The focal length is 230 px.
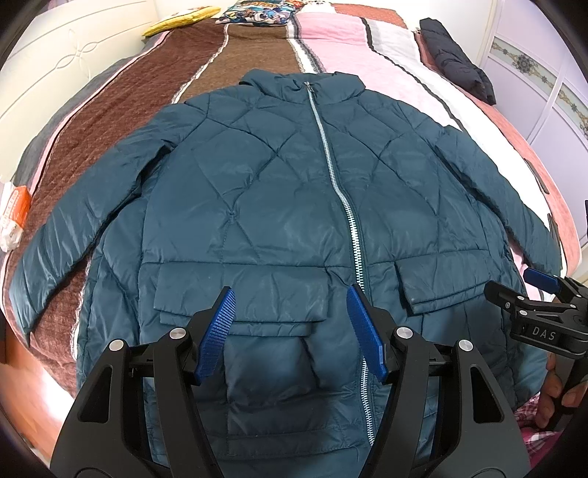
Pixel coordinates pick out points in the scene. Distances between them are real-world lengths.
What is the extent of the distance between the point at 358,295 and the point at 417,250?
142 millimetres

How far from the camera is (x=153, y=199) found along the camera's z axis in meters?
0.21

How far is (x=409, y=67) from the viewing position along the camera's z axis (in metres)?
0.66

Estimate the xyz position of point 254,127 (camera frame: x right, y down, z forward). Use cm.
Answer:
(-5.2, -15.6, 29.2)

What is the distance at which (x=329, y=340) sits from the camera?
169mm

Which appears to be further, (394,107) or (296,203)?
(394,107)

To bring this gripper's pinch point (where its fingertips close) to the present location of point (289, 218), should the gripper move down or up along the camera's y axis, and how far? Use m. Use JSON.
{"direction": "up", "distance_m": 0.052}

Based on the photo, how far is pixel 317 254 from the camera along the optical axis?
19.6 cm

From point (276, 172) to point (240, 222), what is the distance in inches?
3.25

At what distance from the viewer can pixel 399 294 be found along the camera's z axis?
0.609 feet

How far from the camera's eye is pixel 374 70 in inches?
20.93

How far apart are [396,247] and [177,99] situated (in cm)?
49.9

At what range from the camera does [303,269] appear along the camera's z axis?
189 mm

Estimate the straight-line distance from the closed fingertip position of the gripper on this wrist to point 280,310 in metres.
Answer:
0.05

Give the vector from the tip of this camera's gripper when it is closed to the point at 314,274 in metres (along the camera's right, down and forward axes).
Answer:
(0.020, -0.004, 0.057)

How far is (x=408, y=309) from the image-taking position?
18.2cm

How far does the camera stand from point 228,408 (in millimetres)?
134

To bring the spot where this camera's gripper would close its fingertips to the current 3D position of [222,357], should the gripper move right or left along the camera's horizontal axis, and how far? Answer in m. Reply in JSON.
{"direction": "left", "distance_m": 0.054}

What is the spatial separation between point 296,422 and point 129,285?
187 mm

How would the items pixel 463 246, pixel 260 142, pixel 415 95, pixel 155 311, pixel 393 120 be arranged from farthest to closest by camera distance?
pixel 415 95, pixel 393 120, pixel 260 142, pixel 463 246, pixel 155 311

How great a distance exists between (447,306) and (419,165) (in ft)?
0.66

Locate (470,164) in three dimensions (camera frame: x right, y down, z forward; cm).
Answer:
(29.5, -12.0, 26.8)

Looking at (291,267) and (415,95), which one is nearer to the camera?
(291,267)

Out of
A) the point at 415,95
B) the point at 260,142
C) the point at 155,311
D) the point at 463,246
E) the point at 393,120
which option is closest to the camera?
the point at 155,311

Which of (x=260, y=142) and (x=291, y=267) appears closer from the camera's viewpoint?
(x=291, y=267)

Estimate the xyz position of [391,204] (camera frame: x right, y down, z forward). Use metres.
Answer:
(0.112, -0.037, 0.231)

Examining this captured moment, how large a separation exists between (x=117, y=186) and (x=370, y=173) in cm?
31.3
